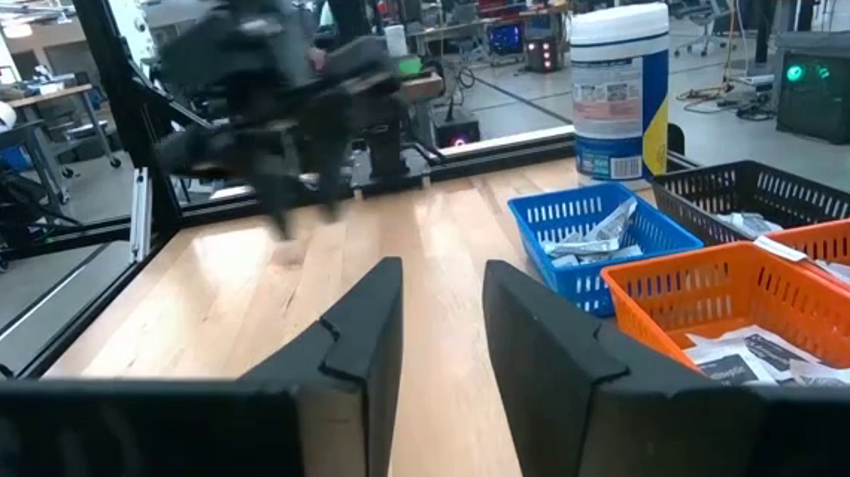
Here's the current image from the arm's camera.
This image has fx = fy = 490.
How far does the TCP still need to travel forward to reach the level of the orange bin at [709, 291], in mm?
~223 mm.
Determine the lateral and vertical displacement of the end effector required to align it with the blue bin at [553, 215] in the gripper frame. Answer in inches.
5.9 in to the right, then 5.0 in down.
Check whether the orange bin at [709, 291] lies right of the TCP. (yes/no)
Yes.
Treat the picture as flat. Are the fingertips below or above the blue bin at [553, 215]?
Below.
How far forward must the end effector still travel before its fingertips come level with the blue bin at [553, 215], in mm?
~377 mm.
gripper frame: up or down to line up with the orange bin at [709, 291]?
Down.
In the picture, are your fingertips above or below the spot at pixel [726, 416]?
Above.
